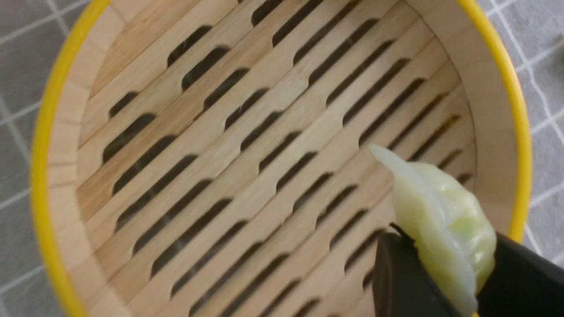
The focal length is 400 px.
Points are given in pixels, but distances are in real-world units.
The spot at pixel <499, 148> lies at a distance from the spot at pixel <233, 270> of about 15.7 centimetres.
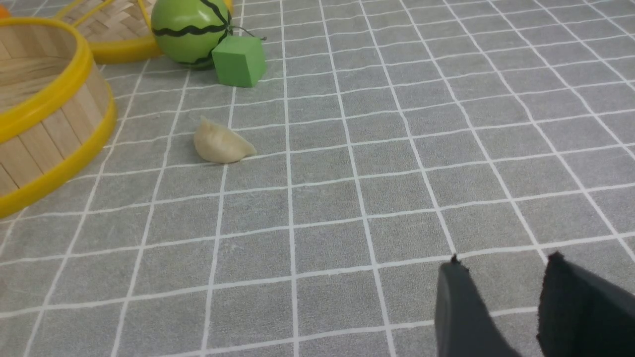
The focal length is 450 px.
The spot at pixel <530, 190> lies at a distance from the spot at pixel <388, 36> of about 25.5 centimetres.
